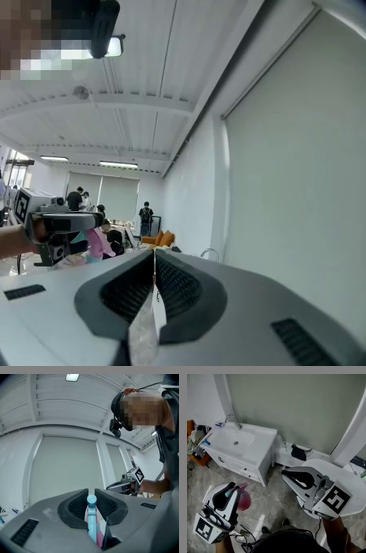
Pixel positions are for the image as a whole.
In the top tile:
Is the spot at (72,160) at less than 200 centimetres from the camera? no
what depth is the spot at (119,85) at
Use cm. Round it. 123
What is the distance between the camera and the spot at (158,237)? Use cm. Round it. 246
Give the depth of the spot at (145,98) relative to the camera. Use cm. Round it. 145
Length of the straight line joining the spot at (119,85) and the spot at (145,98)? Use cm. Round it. 39
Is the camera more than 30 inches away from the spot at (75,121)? yes
